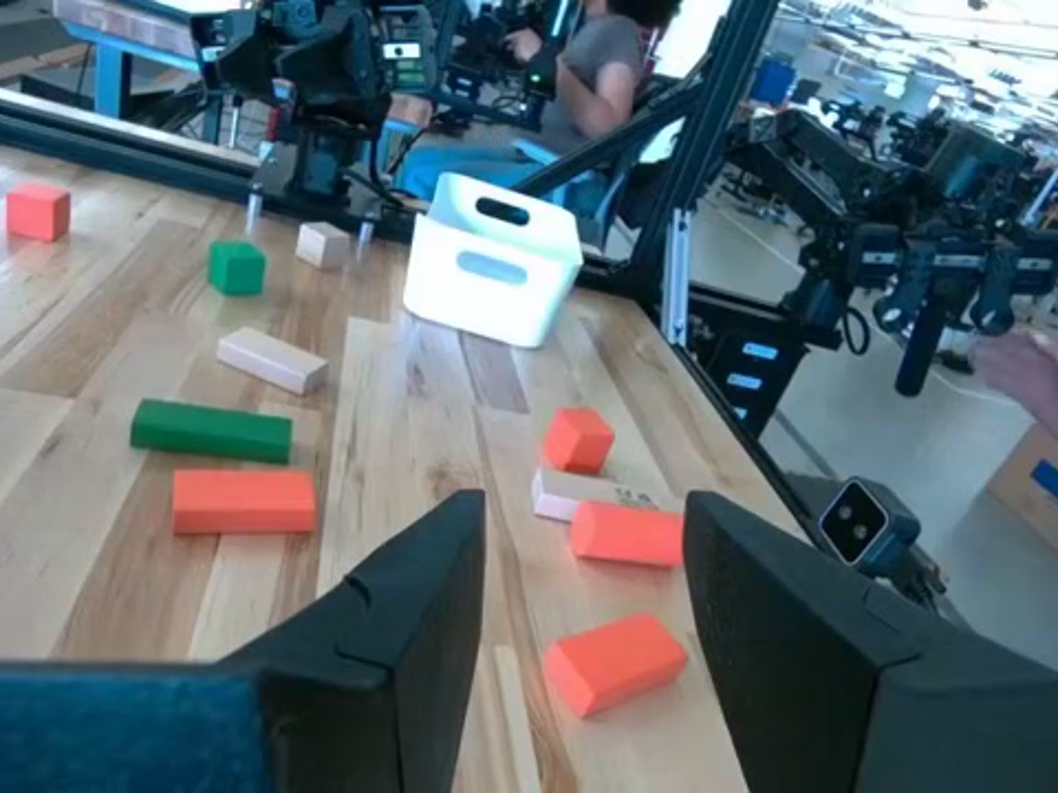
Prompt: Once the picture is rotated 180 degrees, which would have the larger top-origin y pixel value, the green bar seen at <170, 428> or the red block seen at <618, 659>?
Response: The green bar.

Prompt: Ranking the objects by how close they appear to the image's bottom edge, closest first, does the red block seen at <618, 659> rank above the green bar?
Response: Yes.

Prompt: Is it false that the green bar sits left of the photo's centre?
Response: No.

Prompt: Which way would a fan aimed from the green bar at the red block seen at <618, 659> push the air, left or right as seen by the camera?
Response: Right.

